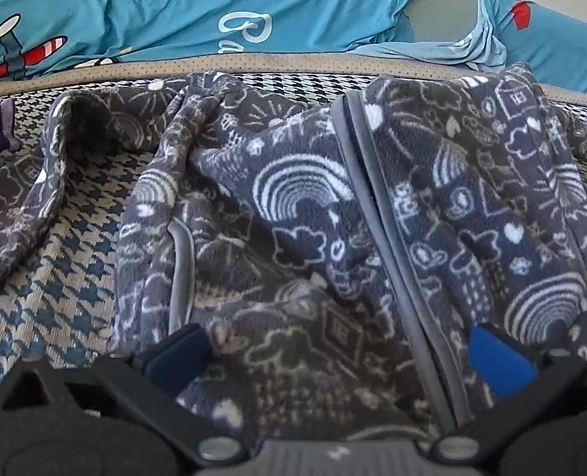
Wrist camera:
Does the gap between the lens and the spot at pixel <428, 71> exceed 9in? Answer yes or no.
yes
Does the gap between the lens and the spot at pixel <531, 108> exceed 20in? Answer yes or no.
no
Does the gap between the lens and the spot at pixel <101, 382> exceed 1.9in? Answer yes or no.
yes
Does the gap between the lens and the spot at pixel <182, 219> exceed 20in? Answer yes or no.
no
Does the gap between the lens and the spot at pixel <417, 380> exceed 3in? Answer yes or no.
yes
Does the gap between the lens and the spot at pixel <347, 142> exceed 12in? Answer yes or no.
no
